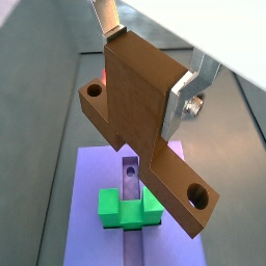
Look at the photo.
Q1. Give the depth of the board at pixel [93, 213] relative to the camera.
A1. Approx. 29.8 cm.

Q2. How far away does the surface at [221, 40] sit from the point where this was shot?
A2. Approx. 6.5 cm.

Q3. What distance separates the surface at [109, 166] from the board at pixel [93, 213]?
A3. Approx. 7.6 cm.

